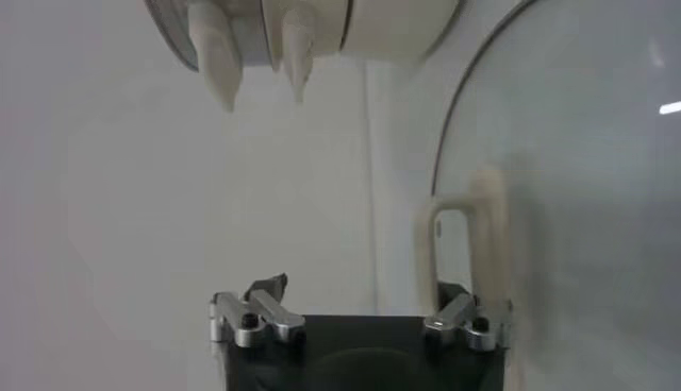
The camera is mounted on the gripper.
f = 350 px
Depth-wise, of the point at (163, 26) and the handle @ (458, 244), the nearer is the point at (163, 26).
The distance separating the point at (212, 69) and the handle @ (458, 244) is roughly 23 cm.
Looking through the camera, the point at (396, 140) is about 45 cm away.
The z-distance from the camera to the point at (380, 308) is 58 cm.
